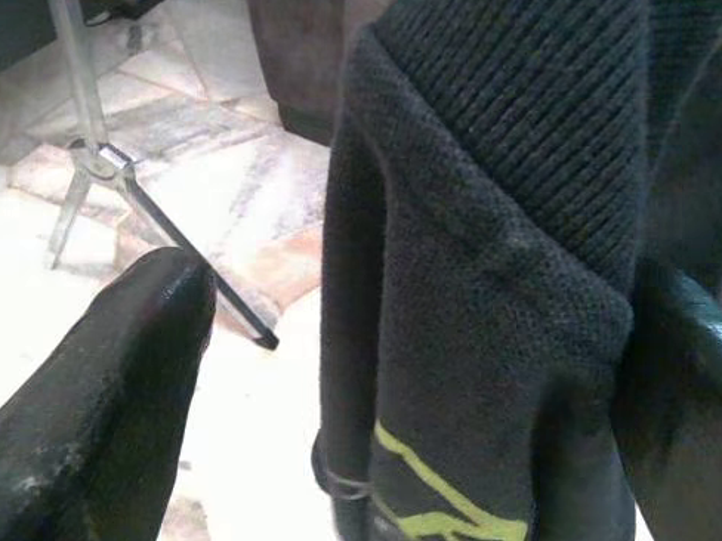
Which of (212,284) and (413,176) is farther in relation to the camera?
(212,284)

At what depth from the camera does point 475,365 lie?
0.078m

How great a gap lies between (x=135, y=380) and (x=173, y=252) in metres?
0.033

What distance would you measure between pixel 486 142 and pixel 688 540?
0.054m

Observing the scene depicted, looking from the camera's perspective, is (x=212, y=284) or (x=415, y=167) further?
(x=212, y=284)

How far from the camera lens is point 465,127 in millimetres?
69

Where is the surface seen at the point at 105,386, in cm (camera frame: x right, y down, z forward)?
(-2.8, 1.3, 6.4)

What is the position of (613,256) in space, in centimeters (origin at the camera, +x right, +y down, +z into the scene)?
(3.0, -0.2, 7.0)

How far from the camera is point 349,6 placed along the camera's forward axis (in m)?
0.902

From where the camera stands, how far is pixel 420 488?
0.104 m

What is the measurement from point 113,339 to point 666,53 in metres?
0.073

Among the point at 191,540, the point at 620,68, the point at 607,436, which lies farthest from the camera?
the point at 191,540

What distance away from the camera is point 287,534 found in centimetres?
73.5

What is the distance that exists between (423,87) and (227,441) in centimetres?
79.7

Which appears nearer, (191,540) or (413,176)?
(413,176)

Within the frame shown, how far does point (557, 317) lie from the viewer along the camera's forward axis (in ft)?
0.231

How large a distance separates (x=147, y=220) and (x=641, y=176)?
769 mm

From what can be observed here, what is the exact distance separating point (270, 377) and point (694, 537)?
823mm

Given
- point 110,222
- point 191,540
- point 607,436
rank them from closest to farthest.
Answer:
point 607,436, point 191,540, point 110,222

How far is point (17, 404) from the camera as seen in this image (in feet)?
0.205

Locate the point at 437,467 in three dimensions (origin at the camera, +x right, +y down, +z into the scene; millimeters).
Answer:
(12, 32, 97)

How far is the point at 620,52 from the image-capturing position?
6.4 centimetres

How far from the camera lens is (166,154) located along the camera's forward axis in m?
1.118
